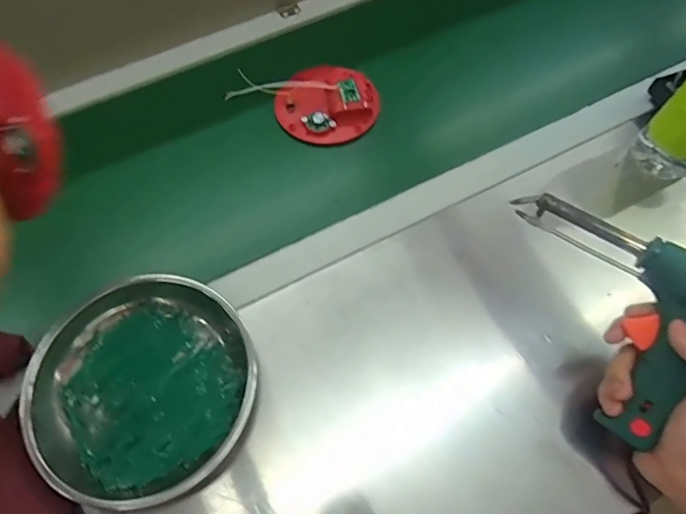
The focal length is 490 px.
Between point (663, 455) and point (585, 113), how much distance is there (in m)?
0.418

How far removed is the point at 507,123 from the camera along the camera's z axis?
967 mm

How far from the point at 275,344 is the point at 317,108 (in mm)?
295

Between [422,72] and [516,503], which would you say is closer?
[516,503]

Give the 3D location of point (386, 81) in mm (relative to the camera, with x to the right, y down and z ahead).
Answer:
(83, -343, 969)

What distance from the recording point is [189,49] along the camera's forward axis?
0.838 metres

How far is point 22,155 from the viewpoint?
31.2 cm

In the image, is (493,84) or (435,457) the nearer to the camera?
(435,457)

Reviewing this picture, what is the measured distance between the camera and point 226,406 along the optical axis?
1.339 ft

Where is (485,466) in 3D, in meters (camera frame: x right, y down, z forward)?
(0.120, 0.179, 0.430)

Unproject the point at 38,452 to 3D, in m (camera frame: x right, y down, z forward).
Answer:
(-0.237, 0.153, 0.362)

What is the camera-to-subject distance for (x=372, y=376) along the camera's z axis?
18.19 inches

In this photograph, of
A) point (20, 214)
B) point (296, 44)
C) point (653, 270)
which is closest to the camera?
point (20, 214)

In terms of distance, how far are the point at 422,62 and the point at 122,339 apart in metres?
0.752

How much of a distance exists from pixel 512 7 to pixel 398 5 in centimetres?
18.6

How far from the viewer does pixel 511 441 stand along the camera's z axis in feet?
1.407

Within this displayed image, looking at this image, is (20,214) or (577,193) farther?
(577,193)

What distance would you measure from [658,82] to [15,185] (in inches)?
25.92

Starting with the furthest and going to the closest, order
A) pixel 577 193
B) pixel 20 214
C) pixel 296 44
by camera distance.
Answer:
pixel 296 44
pixel 577 193
pixel 20 214

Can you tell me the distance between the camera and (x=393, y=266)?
0.479 meters

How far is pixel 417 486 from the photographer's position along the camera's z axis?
1.433 ft

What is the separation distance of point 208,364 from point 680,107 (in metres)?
0.496

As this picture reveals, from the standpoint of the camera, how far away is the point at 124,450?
387mm
